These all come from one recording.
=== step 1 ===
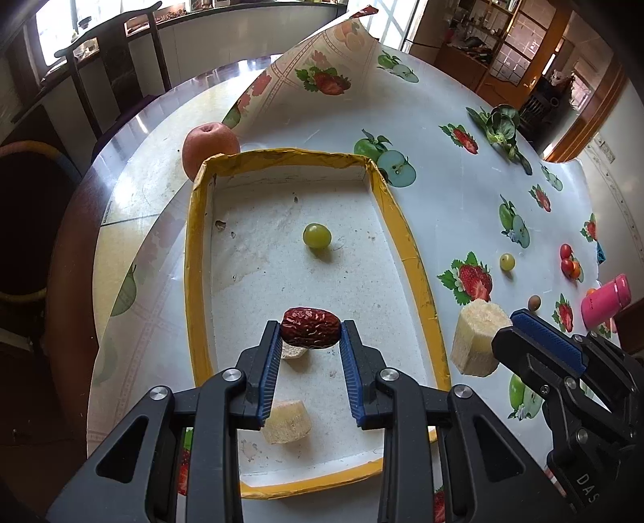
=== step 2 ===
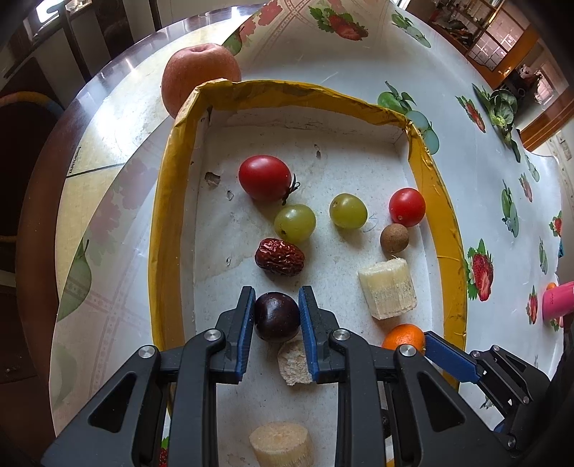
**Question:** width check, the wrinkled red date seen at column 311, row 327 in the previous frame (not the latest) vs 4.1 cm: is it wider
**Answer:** no

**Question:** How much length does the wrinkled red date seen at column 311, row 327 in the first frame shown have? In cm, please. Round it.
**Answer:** 3 cm

